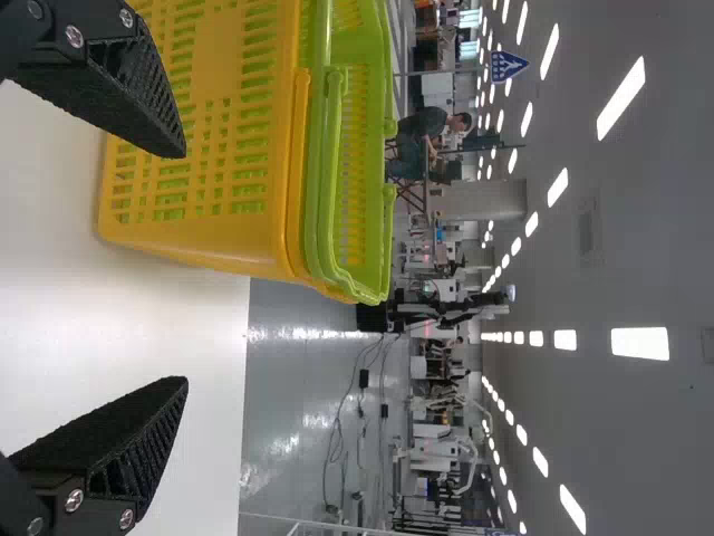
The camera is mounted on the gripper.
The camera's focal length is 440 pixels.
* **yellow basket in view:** true
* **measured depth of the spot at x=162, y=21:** 0.37 m
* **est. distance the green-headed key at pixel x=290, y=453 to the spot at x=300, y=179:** not found
